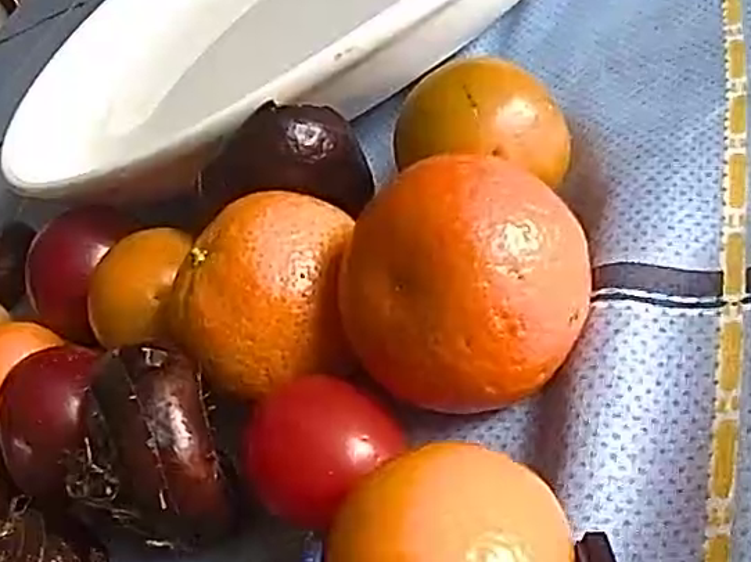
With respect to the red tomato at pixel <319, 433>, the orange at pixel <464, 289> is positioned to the right in the frame.
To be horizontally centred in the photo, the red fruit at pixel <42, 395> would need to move right.
